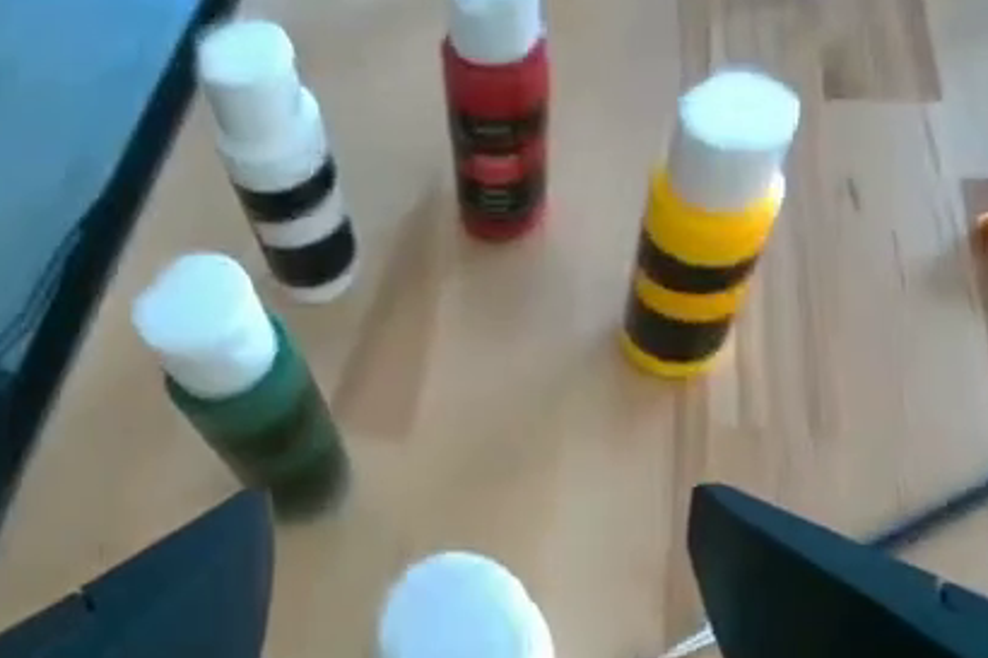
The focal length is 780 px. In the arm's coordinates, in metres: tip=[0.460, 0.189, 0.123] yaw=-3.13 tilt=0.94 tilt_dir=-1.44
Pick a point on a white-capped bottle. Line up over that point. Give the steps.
White-capped bottle: at (463, 649)
Going straight down, the gripper lands at: (512, 581)
Gap right in the picture ≈ -0.009 m
Gap up in the picture ≈ -0.012 m
Picture right, in the arm's axes = (cos(yaw), sin(yaw)) = (cos(-3.13), sin(-3.13)) = (-1.000, -0.012)
Picture up, in the arm's axes = (-sin(yaw), cos(yaw)) = (0.012, -1.000)
Move = gap right · picture right + gap up · picture up = -0.009 · (-1.000, -0.012) + (-0.012) · (0.012, -1.000) = (0.009, 0.012) m
Goal = tip + move = (0.460, 0.189) + (0.009, 0.012) = (0.469, 0.201) m
Length of the move = √(0.009² + 0.012²) = 0.015 m
Lined up already (within 0.02 m)? 0.015 < 0.02, so yes
